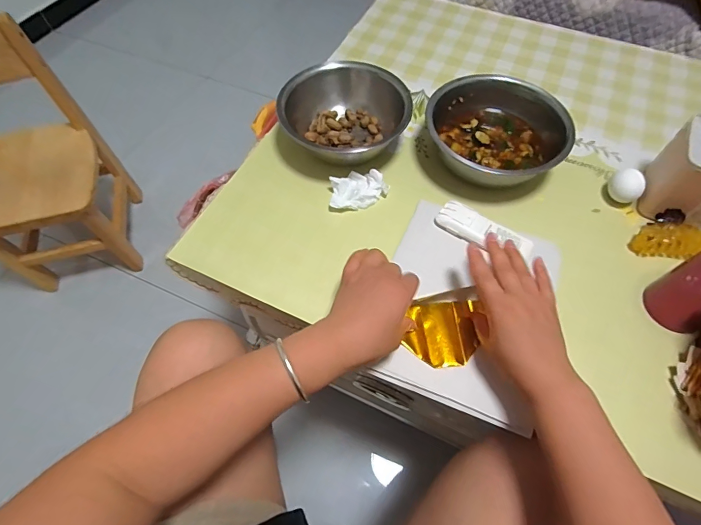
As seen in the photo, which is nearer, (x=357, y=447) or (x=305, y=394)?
(x=305, y=394)

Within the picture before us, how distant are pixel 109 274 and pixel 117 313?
130 millimetres

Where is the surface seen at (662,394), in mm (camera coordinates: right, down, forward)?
(338, 143, 413)

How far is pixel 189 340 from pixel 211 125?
47.81 inches

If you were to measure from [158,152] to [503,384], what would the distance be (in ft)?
4.413

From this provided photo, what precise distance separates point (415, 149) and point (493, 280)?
0.287m

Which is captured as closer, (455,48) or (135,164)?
(455,48)

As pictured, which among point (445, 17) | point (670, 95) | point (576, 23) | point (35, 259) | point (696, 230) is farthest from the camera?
point (576, 23)

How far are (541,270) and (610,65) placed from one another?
1.785 feet

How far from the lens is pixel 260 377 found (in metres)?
0.342

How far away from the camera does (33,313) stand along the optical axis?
1032mm

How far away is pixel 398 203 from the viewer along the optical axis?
0.561 meters

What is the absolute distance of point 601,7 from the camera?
1.031m

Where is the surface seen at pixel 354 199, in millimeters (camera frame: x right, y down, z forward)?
(6, -88, 536)

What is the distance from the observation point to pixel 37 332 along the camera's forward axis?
105.3 cm

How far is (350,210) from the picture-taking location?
547 mm

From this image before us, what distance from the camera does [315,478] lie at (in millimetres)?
784

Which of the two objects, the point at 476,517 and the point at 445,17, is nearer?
the point at 476,517

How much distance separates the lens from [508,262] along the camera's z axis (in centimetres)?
41.7

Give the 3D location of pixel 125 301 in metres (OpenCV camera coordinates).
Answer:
(-0.681, 0.117, 1.178)

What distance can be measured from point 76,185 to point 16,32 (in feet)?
1.040

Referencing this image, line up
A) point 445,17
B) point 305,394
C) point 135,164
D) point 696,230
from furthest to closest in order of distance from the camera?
point 135,164, point 445,17, point 696,230, point 305,394

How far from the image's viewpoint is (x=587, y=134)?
0.630 m
